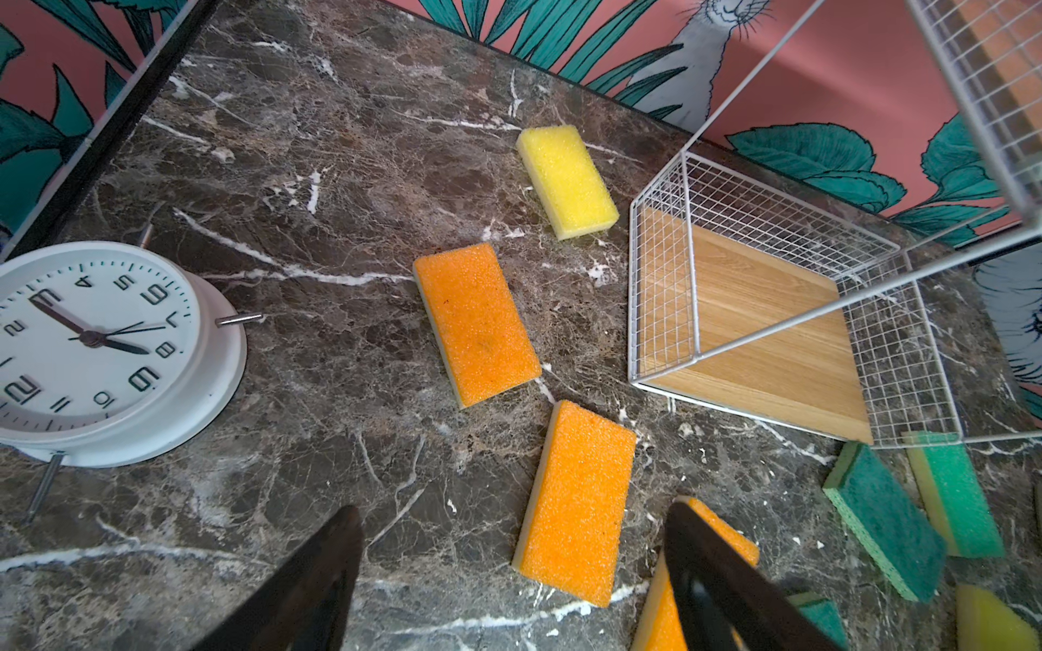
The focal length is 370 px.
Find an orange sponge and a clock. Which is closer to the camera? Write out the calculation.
Orange sponge: pixel (490, 358), depth ≈ 28.2 cm
Clock: pixel (121, 362), depth ≈ 19.3 cm
Depths: 19.3 < 28.2
Answer: clock
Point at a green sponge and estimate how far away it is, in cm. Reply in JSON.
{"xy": [891, 527], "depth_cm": 35.2}
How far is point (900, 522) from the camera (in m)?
0.357
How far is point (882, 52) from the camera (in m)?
0.432
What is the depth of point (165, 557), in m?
0.204
